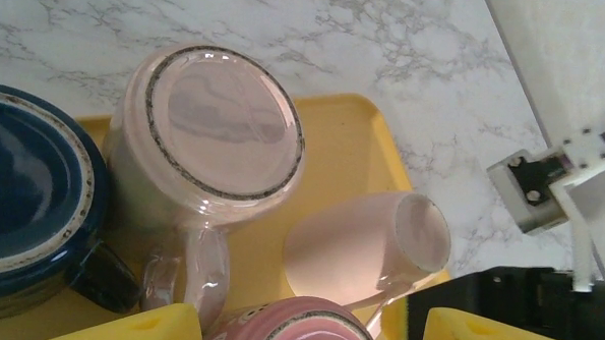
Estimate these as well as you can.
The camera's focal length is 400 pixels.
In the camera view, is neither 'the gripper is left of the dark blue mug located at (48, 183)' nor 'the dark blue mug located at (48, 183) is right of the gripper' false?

no

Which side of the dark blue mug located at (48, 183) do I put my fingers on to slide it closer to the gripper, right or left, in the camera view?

left

